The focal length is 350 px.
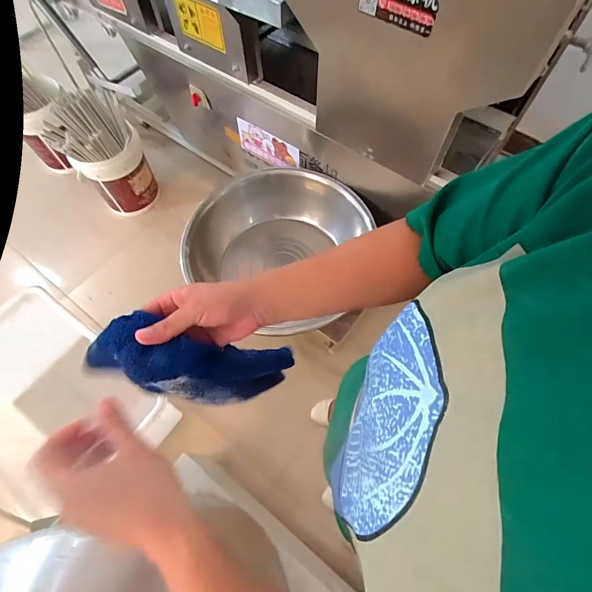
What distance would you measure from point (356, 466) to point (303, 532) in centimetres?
106.2

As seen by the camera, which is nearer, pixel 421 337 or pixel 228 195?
pixel 421 337

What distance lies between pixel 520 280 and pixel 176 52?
59.30 inches

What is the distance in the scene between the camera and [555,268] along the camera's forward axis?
0.580 ft

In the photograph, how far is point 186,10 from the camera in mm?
1038

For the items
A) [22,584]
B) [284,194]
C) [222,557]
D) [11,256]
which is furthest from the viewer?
[11,256]

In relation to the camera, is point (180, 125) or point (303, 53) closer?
point (303, 53)

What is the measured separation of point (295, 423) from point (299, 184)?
0.866 m

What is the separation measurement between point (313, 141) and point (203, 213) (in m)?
0.460

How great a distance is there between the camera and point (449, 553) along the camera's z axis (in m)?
0.170

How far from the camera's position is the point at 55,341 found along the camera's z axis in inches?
53.87

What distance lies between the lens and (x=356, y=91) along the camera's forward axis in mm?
971

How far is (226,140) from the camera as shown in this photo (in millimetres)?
1521

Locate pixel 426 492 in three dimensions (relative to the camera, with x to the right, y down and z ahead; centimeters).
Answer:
(7.1, 10.7, 18.9)

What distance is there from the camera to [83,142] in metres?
1.259

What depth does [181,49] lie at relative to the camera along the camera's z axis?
1.213m

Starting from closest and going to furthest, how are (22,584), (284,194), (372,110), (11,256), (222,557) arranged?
(222,557)
(22,584)
(372,110)
(284,194)
(11,256)

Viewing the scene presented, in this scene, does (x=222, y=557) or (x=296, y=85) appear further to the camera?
(x=296, y=85)

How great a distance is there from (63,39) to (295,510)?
2264 mm

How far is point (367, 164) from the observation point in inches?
47.76

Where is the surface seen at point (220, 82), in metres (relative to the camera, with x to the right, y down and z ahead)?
(-0.272, -0.765, 1.242)

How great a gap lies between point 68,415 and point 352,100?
1452 mm

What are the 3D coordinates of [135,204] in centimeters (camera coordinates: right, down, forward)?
(-75.1, -42.9, 161.9)
